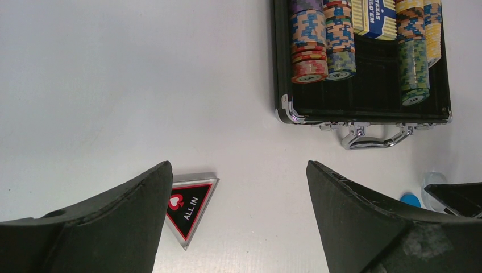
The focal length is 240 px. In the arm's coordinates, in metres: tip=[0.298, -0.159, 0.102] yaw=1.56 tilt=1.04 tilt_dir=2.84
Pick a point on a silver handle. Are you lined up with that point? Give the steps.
Silver handle: at (375, 142)
Where the gripper would land, going straight down: (197, 164)
Offset right in the image ≈ 0.248 m
Offset up in the image ≈ 0.028 m
Image right, in the arm's axes = (cos(yaw), sin(yaw)) = (cos(1.56), sin(1.56)) = (0.011, 1.000)
Image up, in the arm's axes = (-sin(yaw), cos(yaw)) = (-1.000, 0.011)
Move = offset right × image right + offset up × image up = 0.248 × (0.011, 1.000) + 0.028 × (-1.000, 0.011) = (-0.025, 0.248) m
Target = tip + move = (0.298, -0.159) + (-0.025, 0.248) = (0.273, 0.089) m
Distance to move = √((-0.025)² + 0.248²) = 0.249 m
Lined up (within 0.02 m)? 0.249 ≥ 0.02, so no
